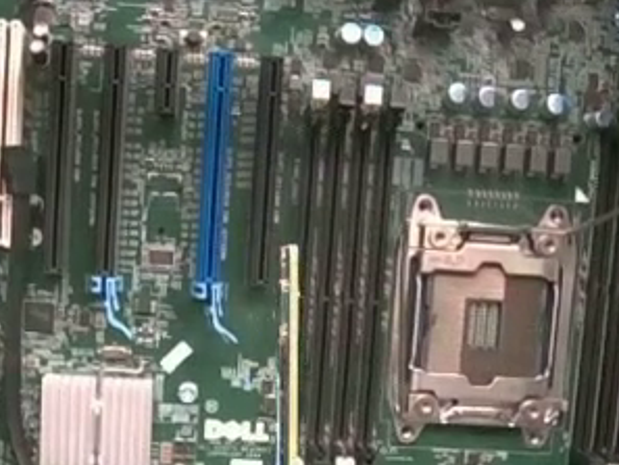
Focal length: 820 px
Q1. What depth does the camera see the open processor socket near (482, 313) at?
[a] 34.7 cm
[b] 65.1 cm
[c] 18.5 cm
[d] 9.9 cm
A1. [a] 34.7 cm

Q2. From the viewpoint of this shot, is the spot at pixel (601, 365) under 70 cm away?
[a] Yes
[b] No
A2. [a] Yes

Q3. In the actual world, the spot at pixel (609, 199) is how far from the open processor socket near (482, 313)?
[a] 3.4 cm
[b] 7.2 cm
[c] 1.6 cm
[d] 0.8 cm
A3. [b] 7.2 cm

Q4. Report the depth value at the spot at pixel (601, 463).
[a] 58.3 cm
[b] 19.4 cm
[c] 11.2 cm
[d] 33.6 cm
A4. [d] 33.6 cm

